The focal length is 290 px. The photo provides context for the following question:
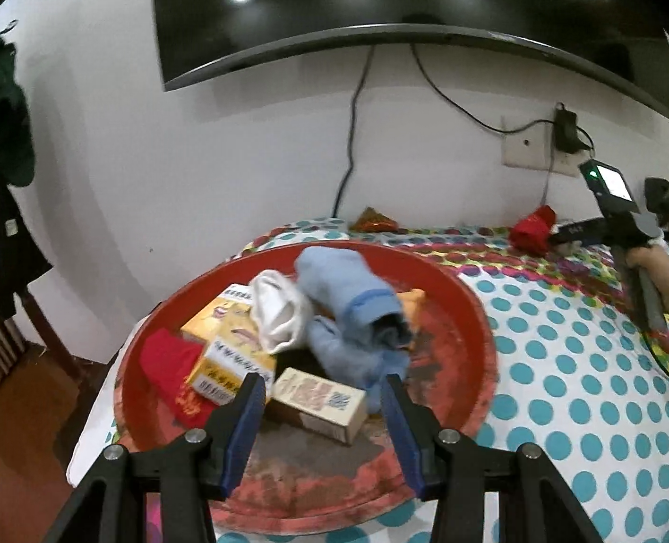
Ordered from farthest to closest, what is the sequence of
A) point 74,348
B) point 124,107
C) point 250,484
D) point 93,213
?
point 74,348, point 93,213, point 124,107, point 250,484

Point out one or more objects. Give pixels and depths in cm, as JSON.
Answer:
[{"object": "pale box", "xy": [317, 401], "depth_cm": 17.3}, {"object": "red tray", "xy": [478, 316], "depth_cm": 21.5}, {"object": "white sock", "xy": [275, 311], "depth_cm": 21.4}]

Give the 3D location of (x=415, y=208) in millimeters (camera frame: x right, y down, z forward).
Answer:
(140, -109, 478)

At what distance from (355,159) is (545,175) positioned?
0.34 meters

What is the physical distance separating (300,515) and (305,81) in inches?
20.75

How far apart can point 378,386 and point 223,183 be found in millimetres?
469

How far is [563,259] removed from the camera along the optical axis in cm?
34.8

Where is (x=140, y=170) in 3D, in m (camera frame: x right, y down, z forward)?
(-0.418, -0.235, 0.505)

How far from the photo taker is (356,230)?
49.3 cm

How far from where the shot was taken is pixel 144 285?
0.67m

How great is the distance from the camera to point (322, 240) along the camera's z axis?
0.38 metres

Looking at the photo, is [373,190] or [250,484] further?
[373,190]

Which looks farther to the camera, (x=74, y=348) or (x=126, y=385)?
(x=74, y=348)

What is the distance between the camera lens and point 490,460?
62 millimetres

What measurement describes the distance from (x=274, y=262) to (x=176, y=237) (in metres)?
0.34

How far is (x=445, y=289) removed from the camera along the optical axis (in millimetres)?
274

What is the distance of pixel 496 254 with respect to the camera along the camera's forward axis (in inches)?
14.93

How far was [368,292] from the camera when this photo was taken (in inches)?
6.95
